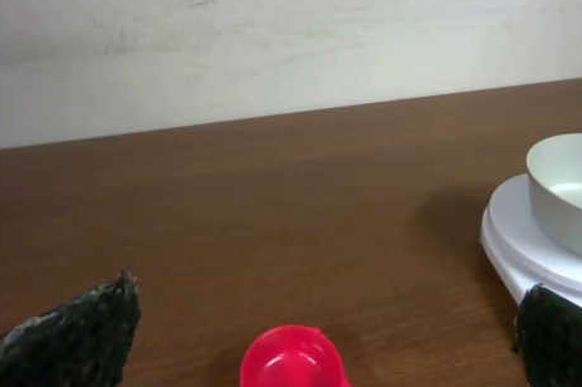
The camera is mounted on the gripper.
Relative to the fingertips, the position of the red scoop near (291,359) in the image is lower.
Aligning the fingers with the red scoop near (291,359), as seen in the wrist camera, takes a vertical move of 5.9 inches down.
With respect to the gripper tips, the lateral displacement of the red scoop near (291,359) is 1.1 inches to the left.
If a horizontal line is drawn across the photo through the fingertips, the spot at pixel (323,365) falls below it.
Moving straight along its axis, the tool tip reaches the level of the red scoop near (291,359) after 4.0 inches.
